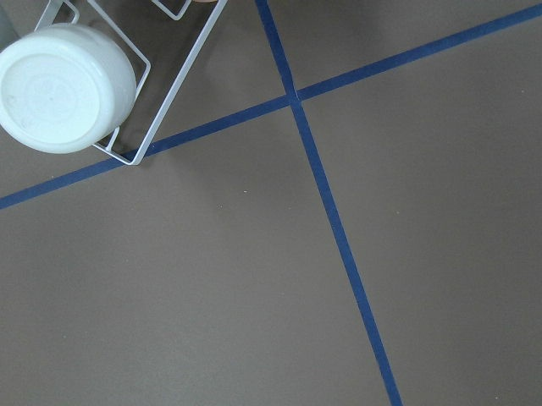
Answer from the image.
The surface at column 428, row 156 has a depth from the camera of 34.5 cm.
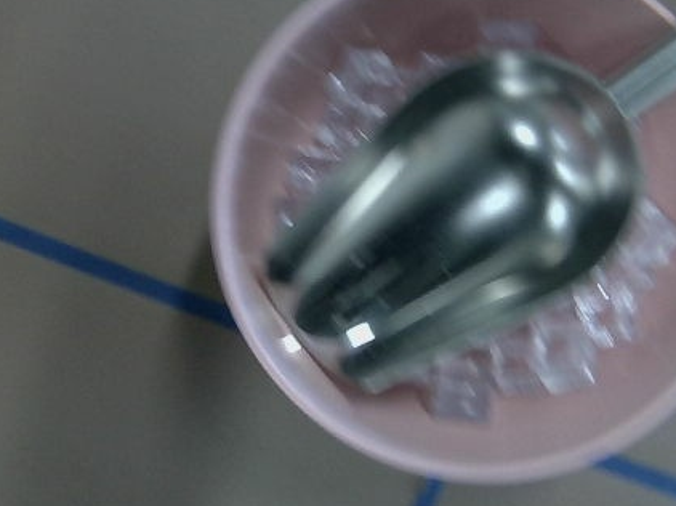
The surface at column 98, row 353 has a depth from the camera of 35.0 cm.
